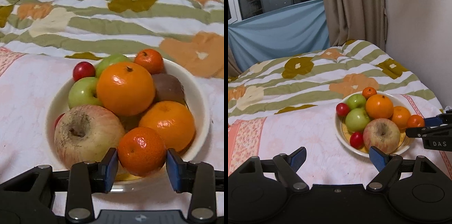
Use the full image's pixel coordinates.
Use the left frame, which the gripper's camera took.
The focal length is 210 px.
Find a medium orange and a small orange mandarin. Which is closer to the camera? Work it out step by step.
Medium orange: pixel (167, 124), depth ≈ 20.2 cm
Small orange mandarin: pixel (142, 150), depth ≈ 13.0 cm
Compare the depths: 13.0 < 20.2
Closer to the camera: small orange mandarin
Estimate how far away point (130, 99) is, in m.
0.205
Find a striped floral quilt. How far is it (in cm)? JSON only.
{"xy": [165, 11], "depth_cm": 74.6}
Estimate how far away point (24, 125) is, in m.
0.279
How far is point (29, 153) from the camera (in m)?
0.248
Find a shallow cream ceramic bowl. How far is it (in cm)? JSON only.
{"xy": [201, 111], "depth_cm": 23.4}
